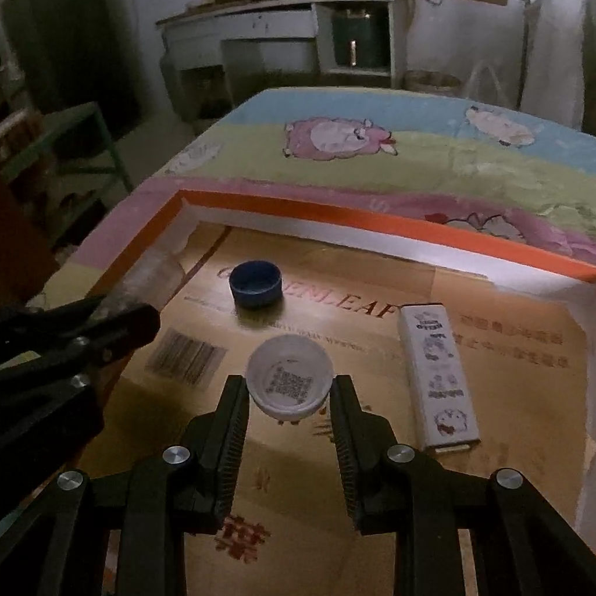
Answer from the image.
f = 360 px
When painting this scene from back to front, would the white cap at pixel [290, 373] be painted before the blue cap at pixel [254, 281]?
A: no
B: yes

A

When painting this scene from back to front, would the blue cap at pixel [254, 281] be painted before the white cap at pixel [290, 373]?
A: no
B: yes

B

